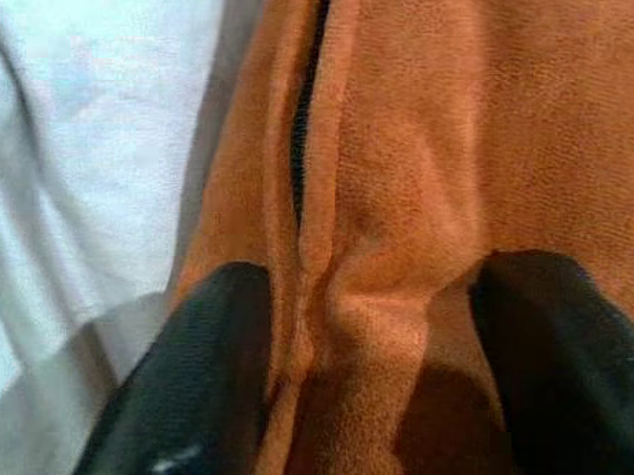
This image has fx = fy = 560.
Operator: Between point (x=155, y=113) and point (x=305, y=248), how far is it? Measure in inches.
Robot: roughly 2.0 inches
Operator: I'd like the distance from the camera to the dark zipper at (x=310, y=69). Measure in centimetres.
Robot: I'd say 9.5 centimetres.
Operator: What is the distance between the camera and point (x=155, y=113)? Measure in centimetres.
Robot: It's about 12.1 centimetres away.
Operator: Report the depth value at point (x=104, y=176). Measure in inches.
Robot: I'd say 4.6 inches.
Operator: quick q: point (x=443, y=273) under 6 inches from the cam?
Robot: Yes.
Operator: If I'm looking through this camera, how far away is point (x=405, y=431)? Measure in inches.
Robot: 3.3 inches or so.
